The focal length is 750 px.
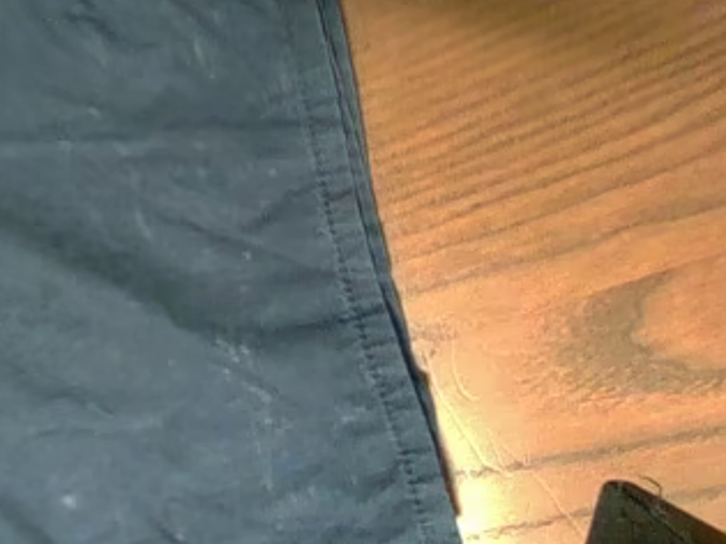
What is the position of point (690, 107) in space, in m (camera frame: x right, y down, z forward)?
(0.103, -0.053, 0.264)

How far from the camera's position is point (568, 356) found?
274 mm

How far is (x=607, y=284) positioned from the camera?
0.889ft

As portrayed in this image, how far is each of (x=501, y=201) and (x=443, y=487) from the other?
104 millimetres

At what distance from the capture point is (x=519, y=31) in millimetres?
261

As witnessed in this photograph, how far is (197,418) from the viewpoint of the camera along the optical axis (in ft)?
0.909

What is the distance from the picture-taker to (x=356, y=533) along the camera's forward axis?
0.281m

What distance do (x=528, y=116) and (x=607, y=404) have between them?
0.102 meters

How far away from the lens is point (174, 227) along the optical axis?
0.269m

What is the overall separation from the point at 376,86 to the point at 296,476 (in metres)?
0.144

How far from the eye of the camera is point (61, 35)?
0.260m

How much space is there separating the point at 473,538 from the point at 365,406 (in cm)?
6.1

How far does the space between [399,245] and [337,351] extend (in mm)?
44

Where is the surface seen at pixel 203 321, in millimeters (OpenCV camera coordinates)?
(-59, 18, 272)

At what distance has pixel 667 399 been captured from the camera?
276 millimetres

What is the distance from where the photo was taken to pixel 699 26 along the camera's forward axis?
26.1 centimetres

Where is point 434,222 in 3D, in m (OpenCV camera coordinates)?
(0.023, -0.017, 0.269)

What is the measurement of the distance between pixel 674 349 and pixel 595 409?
0.032 metres
